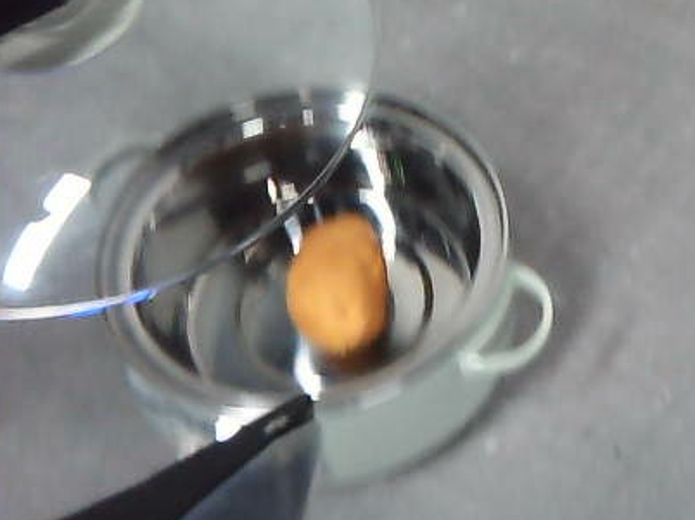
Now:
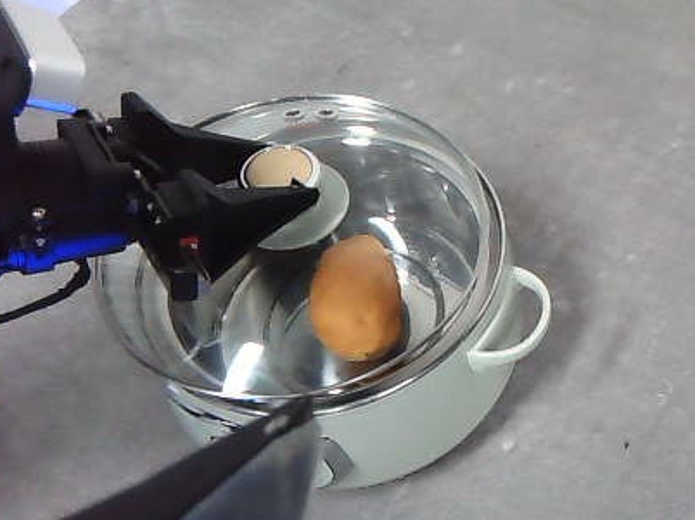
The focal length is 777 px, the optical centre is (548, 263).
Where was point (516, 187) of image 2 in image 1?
[516, 167]
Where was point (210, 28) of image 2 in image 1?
out of view
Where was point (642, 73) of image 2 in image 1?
[656, 53]
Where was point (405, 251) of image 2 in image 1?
[394, 230]
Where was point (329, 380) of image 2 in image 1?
[303, 366]
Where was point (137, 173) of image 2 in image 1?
moved
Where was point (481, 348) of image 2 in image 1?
[475, 352]
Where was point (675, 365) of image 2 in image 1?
[673, 372]
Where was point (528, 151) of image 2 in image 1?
[531, 128]
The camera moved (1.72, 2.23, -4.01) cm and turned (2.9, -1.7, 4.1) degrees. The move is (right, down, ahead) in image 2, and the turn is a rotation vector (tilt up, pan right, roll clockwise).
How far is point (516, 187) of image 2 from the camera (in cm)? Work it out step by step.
Same point in image 1: (516, 167)
Lens distortion: small
Without the rotation = (516, 167) rotated by (-2.9, 1.7, -4.1) degrees = (534, 208)
Parallax in y = 208 - 187 = 21 px
Pixels from centre = 208 - 263 = -55 px
Depth = (focal length × move down - pixels from centre × move ahead) / parallax = (777 × 2.23 - (-55) × (-4.01)) / 21 = (1732.71 - 220.55) / 21 = 1512.16 / 21 = 72.0 cm
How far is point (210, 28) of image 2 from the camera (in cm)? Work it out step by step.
Same point in image 1: out of view, so can't triangulate
Estimated depth ≈ 85.5 cm
